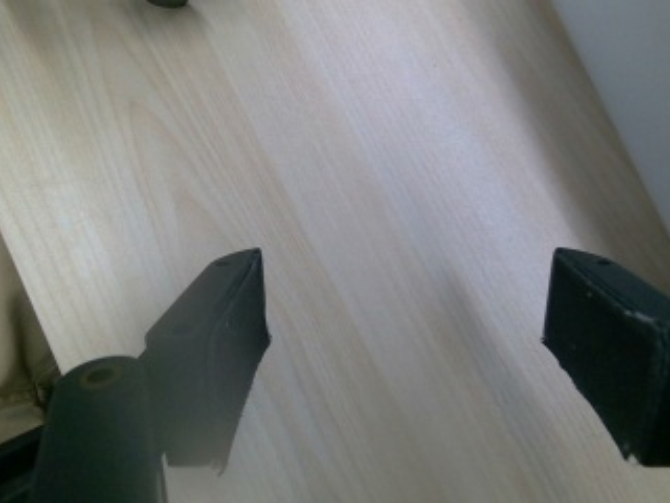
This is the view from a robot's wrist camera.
How far away does the spot at (313, 212) sit from the point where this was shot?
170 mm
ok so the spot at (132, 32) and the spot at (635, 216), which one is further away from the camera in this shot
the spot at (132, 32)
Guess how far the spot at (275, 22) is from the lens.
177 mm
What distance is the spot at (501, 164) from the camera at?
159 mm
Give me the difference in range between the spot at (388, 388) and the spot at (250, 283), the first being farther.
70 mm
how far the spot at (501, 164) from the spot at (132, 32)
153 mm
